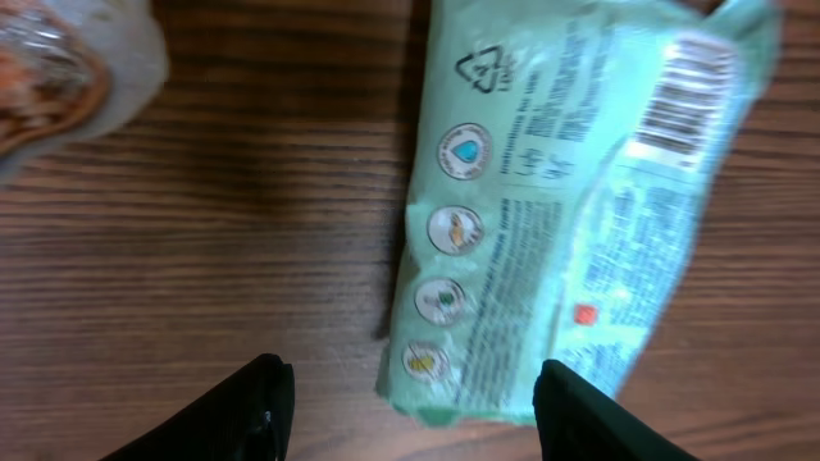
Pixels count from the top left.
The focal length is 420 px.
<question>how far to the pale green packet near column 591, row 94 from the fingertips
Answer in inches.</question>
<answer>3.0 inches, roughly.</answer>
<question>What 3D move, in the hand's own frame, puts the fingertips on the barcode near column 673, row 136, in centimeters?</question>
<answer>Measured from the fingertips in the end effector's frame, the barcode near column 673, row 136 lies 6.1 centimeters to the right, 5.0 centimeters up and 2.4 centimeters forward.</answer>
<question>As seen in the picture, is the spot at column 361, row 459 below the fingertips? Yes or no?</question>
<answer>Yes.</answer>
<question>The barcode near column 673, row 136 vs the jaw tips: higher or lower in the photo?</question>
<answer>The barcode near column 673, row 136 is higher in the photo.</answer>
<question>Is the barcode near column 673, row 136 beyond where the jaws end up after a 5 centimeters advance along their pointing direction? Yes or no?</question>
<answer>no</answer>
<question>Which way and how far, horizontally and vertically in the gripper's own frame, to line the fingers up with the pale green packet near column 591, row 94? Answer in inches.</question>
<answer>It's 1.6 inches to the right and 2.3 inches up.</answer>
